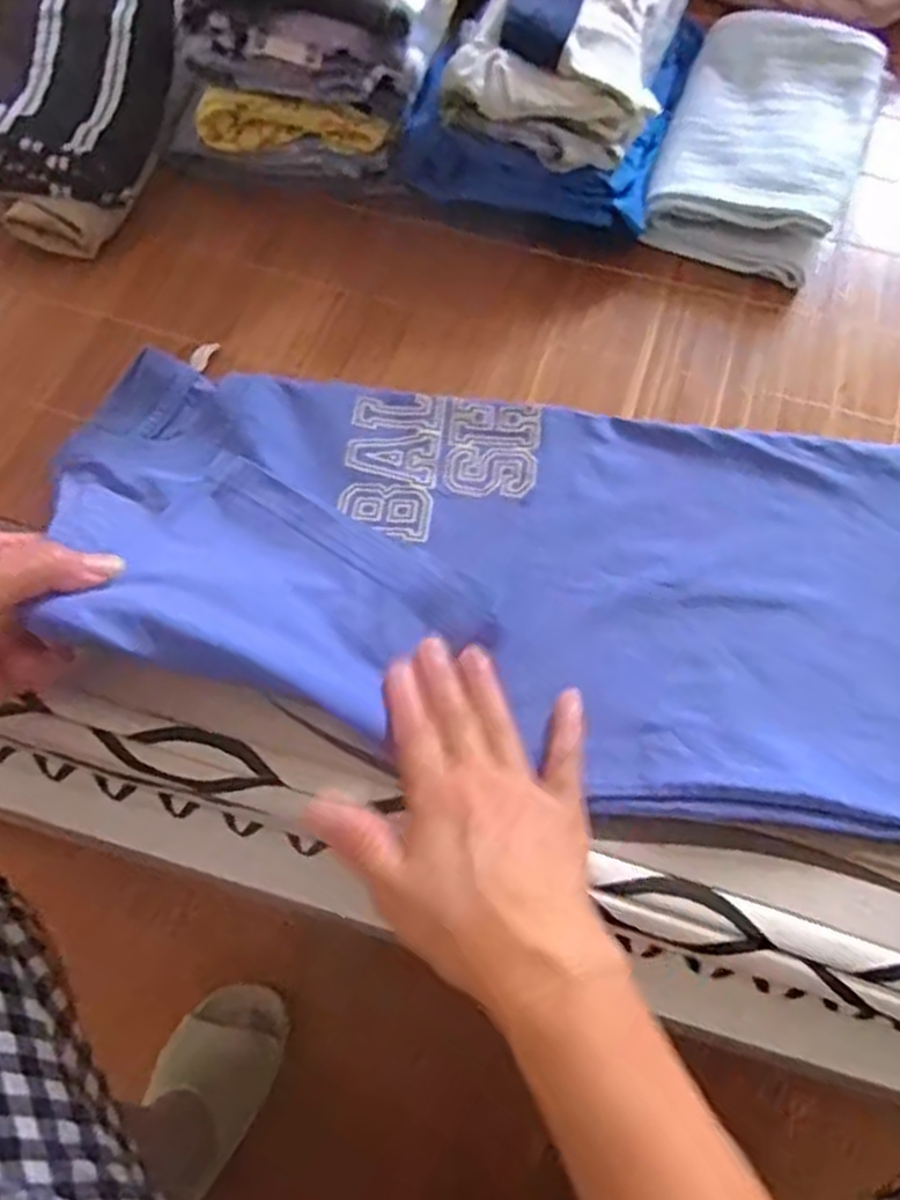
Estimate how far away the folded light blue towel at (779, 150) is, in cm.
57.9
